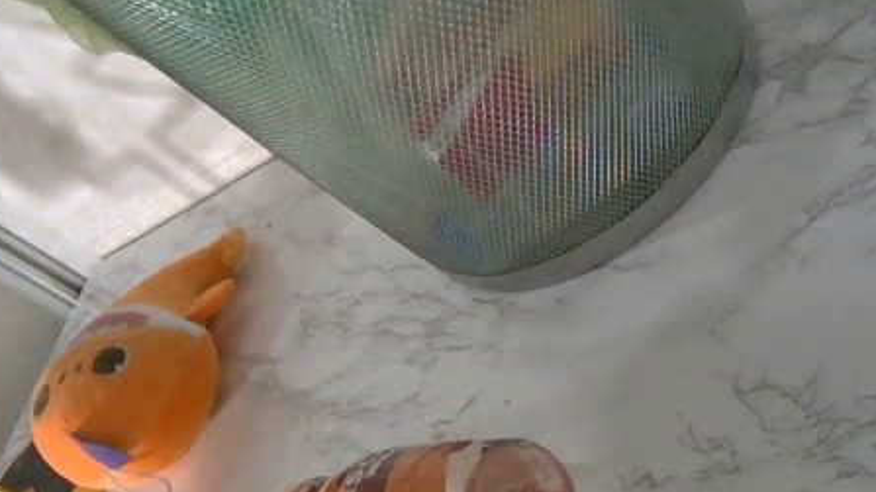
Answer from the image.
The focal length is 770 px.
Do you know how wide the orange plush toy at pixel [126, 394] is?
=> Roughly 0.091 m.
